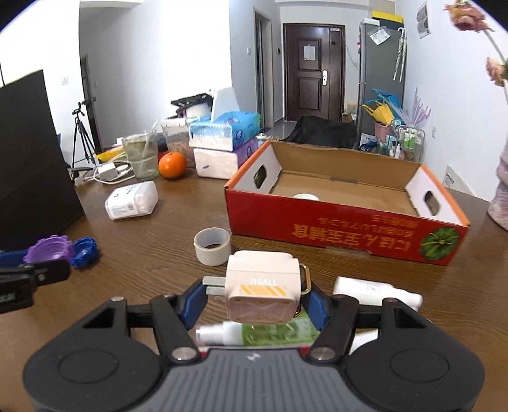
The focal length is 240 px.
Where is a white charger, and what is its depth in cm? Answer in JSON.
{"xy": [260, 286], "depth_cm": 11.4}
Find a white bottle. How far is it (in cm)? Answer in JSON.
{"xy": [369, 292], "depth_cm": 20.5}
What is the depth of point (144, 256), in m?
0.297
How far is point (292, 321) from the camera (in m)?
0.181
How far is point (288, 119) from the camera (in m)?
4.400
